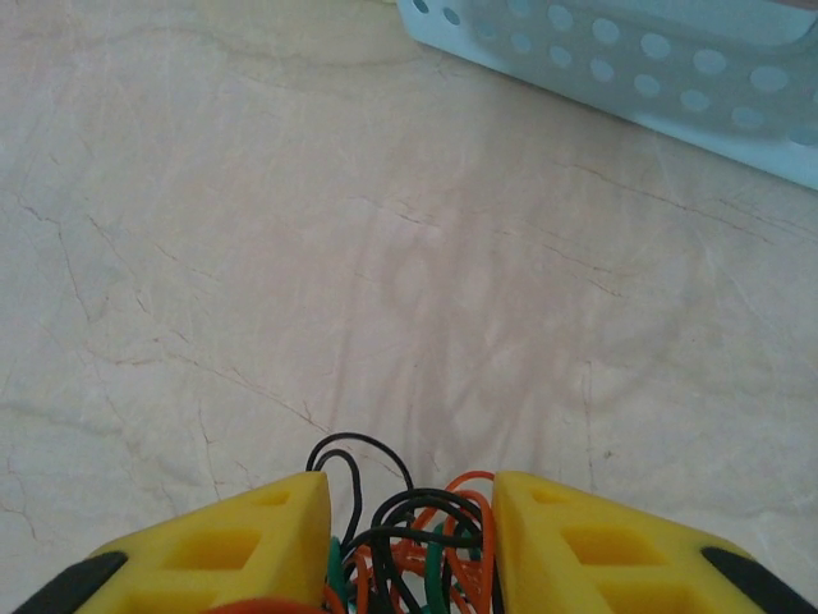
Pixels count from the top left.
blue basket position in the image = (638, 64)
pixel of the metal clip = Can't see any metal clip.
